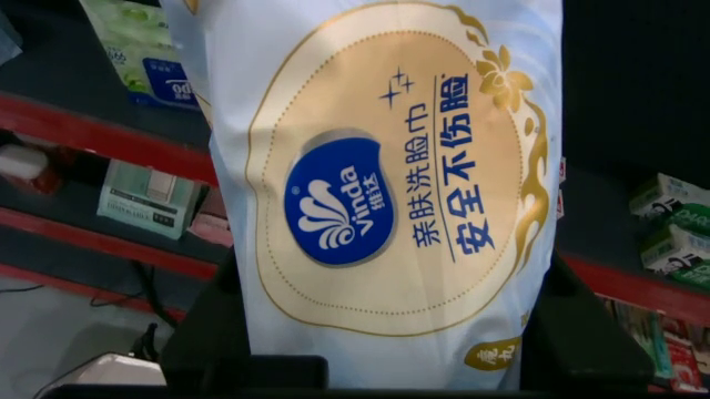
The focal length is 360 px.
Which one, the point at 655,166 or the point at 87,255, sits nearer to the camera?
the point at 655,166

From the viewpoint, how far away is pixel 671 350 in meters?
0.816

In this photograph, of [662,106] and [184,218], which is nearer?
[662,106]

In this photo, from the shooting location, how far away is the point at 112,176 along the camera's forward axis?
719 mm

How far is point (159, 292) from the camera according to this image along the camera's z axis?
1080mm

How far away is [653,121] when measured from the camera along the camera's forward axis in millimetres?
427

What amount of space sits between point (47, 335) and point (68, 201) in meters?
0.657

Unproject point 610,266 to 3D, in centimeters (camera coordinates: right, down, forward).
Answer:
(29.9, 7.8, 42.2)

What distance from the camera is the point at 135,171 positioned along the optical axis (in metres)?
0.718

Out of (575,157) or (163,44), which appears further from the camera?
(575,157)

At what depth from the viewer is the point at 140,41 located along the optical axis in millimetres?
338

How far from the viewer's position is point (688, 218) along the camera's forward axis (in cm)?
43.8

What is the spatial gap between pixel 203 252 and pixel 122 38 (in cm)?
48.9

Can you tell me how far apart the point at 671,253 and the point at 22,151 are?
1.039 meters

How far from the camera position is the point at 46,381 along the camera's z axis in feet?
3.518

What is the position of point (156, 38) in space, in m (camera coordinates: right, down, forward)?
(-0.179, -0.149, 0.338)

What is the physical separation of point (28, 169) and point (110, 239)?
0.195m

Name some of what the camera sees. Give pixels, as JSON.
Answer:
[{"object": "bag", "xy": [388, 165]}]
